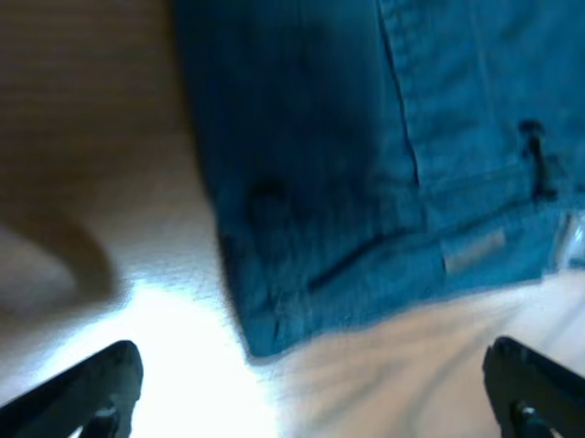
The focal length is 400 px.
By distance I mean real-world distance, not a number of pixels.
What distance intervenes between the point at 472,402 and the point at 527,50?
6.84 inches

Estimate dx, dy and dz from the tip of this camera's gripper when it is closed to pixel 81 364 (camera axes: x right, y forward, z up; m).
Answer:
(-0.046, -0.016, 0.006)

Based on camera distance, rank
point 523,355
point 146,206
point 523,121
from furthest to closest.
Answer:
1. point 523,121
2. point 146,206
3. point 523,355

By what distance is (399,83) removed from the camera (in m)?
0.139

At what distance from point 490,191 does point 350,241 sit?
76mm

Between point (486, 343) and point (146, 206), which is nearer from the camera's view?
point (146, 206)

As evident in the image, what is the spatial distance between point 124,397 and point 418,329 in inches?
4.85

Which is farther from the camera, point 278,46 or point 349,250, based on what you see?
point 349,250

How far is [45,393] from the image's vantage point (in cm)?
6.8

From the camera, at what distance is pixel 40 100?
9.6 centimetres

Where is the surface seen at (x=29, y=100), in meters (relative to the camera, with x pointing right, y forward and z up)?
(-0.061, 0.095, 0.028)

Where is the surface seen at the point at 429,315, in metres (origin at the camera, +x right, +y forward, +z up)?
(0.061, 0.172, -0.043)

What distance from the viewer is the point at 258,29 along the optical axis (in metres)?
0.114

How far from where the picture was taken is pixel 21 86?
0.094m

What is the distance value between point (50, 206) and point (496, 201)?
17.0 cm

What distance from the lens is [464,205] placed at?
6.57 inches

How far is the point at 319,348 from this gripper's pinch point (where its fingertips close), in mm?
56

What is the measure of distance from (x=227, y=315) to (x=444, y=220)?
96 millimetres

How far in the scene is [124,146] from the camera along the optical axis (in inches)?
4.16

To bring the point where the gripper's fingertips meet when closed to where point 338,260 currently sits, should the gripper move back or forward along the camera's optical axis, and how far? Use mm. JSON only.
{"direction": "forward", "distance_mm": 49}

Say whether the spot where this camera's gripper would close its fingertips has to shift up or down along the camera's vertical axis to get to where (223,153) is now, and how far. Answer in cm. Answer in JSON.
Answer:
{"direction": "up", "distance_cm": 5.3}

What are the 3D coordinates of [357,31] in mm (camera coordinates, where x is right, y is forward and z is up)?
(21, 128, 62)

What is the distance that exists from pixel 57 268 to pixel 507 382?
0.112 m

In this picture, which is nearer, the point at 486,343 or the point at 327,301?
the point at 327,301

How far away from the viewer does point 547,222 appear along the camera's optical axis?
196 mm

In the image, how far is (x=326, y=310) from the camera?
0.478 feet

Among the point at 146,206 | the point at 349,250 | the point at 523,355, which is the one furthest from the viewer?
the point at 349,250
